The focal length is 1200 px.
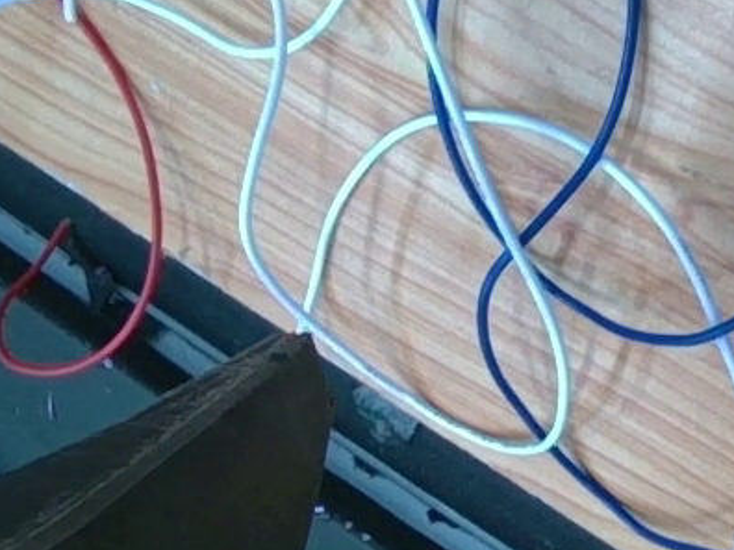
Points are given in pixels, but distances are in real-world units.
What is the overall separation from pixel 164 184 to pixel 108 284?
0.061 meters

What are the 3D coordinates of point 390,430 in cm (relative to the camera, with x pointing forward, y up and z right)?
(27.9, -3.5, 0.6)

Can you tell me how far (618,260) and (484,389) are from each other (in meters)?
0.045

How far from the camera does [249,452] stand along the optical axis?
0.422 ft

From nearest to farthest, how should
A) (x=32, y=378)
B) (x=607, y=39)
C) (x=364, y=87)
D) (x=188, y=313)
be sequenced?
(x=607, y=39) → (x=364, y=87) → (x=188, y=313) → (x=32, y=378)

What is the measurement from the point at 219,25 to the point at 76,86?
0.159ft

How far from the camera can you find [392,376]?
0.793 ft

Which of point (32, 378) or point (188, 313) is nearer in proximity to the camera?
point (188, 313)

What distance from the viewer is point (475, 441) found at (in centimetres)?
23.4

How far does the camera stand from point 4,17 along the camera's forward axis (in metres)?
0.277

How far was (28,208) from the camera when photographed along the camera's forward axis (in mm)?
331

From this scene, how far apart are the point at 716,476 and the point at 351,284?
0.266 feet

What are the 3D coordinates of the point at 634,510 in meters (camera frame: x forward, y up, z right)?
(0.218, -0.044, 0.049)

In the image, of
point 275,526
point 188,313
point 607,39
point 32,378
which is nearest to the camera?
point 275,526

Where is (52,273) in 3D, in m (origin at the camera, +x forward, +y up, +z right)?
(0.325, 0.001, -0.076)

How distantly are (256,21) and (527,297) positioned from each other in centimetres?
7.1

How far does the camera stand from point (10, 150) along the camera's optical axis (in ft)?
1.060

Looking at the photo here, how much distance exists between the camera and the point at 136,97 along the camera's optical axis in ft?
0.851

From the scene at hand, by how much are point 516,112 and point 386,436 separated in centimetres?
10.7

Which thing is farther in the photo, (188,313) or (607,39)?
(188,313)

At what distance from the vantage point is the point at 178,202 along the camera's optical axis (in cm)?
26.5

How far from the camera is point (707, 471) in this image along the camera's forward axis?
202 millimetres

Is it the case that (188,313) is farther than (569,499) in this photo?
Yes
